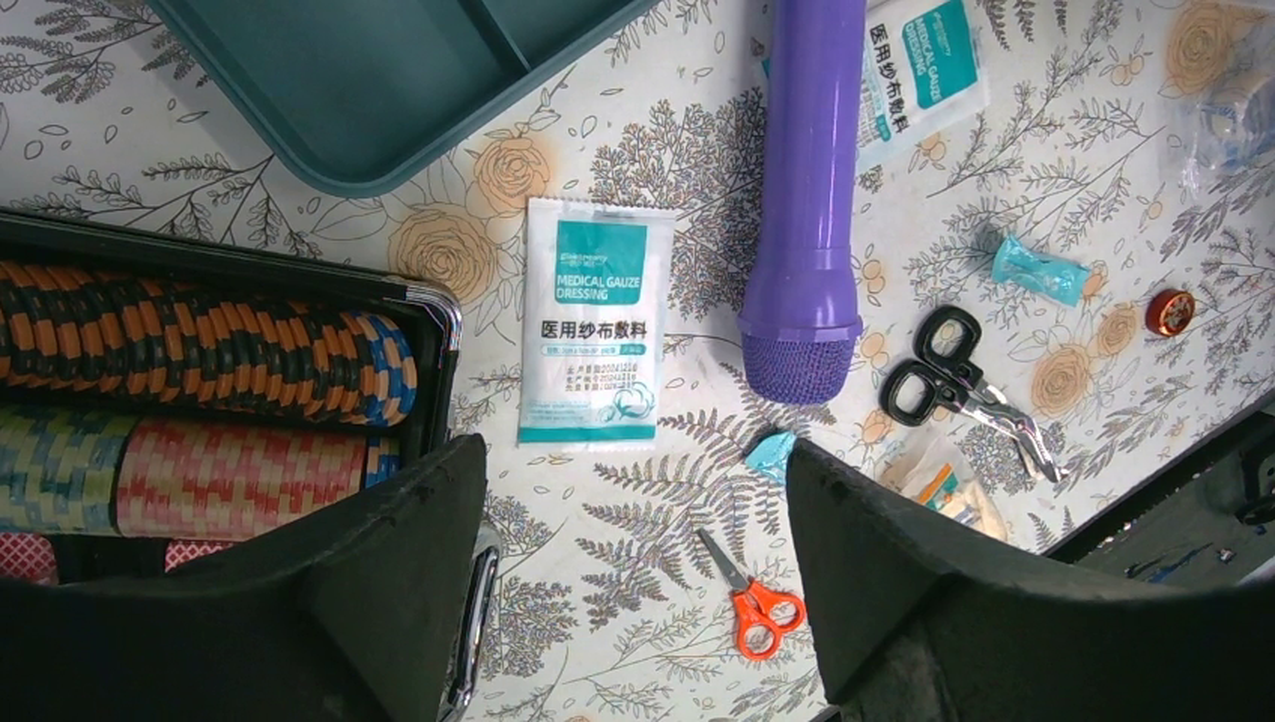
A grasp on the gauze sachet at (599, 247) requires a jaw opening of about 0.057 m.
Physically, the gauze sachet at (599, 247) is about 0.099 m in length.
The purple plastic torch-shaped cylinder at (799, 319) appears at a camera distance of 0.242 m.
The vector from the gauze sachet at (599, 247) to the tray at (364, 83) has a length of 0.098 m.
